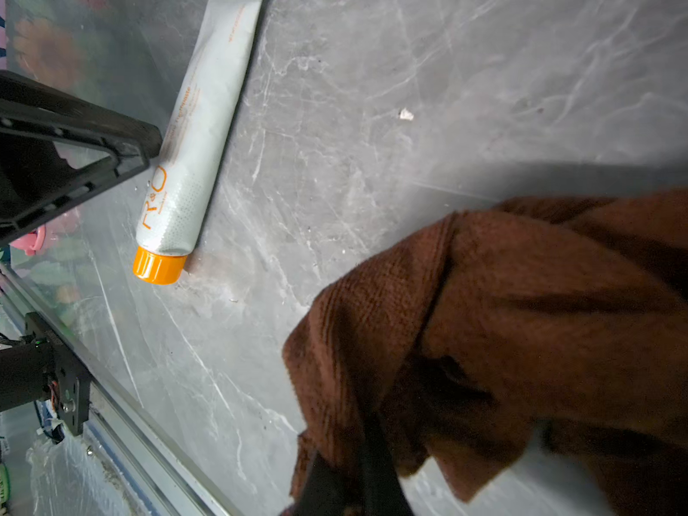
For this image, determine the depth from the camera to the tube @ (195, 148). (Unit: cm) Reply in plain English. It's about 16.6cm away.
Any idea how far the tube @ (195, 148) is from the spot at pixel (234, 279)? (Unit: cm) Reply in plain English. I get 7.5cm.
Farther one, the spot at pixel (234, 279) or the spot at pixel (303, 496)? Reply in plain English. The spot at pixel (234, 279) is the more distant one.
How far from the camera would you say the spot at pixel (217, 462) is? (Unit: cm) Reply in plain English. Depth: 20.0cm.
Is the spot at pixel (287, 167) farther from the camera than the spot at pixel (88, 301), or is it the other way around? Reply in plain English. The spot at pixel (88, 301) sits farther back.
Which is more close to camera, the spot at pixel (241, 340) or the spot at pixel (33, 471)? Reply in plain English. The spot at pixel (241, 340), it seems.
